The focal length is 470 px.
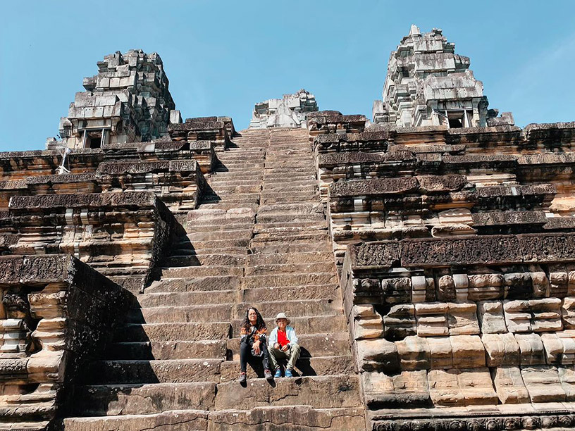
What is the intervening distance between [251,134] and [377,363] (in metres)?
12.6

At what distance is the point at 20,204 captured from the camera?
6.85 m

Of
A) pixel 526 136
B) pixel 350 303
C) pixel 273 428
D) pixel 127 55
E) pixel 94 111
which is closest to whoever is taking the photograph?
pixel 273 428

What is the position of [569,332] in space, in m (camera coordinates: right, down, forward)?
(2.45, 1.02, 4.06)

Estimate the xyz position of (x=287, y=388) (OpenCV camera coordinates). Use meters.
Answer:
(0.00, 1.57, 4.26)

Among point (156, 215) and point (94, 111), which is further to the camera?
point (94, 111)

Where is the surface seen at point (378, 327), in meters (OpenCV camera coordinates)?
(0.80, 0.99, 4.14)

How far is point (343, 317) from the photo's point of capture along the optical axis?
17.1 ft

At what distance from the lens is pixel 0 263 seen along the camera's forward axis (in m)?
4.47

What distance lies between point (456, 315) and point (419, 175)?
4806mm

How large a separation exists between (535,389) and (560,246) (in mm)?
1282

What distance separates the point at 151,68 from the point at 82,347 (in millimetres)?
25432

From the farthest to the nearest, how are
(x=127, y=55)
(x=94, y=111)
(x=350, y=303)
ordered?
(x=127, y=55)
(x=94, y=111)
(x=350, y=303)

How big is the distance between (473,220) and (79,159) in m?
9.48

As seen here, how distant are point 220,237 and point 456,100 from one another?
1272 cm

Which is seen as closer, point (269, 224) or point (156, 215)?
point (156, 215)

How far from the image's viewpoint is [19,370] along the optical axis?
415cm

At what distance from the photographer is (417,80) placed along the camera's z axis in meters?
20.2

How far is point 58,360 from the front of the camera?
420 centimetres

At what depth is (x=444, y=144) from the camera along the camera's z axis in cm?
1151

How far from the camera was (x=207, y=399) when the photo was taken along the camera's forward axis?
4.27 meters

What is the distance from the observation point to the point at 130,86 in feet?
73.1

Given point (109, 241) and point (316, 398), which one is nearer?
point (316, 398)
